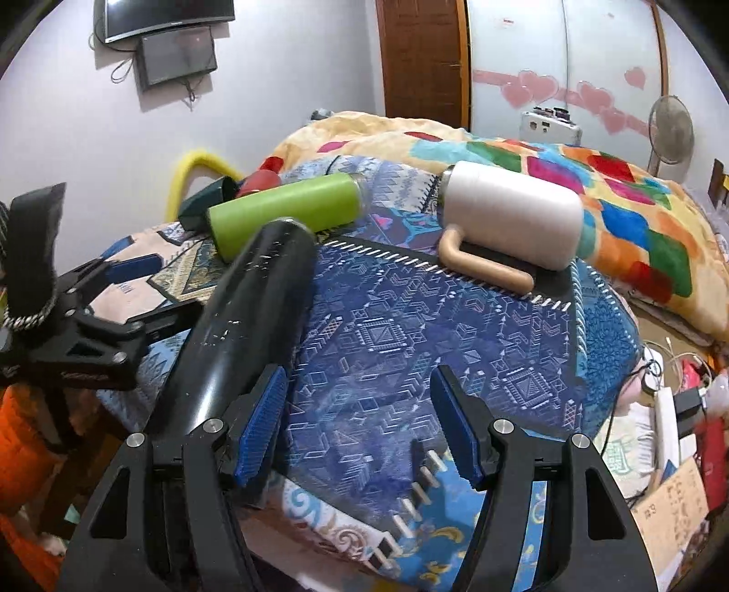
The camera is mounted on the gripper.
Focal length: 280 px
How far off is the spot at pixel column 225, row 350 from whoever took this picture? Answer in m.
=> approx. 0.117 meters
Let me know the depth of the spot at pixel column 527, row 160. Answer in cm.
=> approx. 55.4 centimeters
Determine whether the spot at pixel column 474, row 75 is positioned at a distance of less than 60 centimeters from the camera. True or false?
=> false
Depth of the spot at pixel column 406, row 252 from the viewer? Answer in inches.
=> approx. 10.6 inches
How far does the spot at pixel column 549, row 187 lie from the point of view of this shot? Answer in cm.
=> approx. 19.3 centimeters
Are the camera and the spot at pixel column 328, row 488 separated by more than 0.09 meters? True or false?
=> true
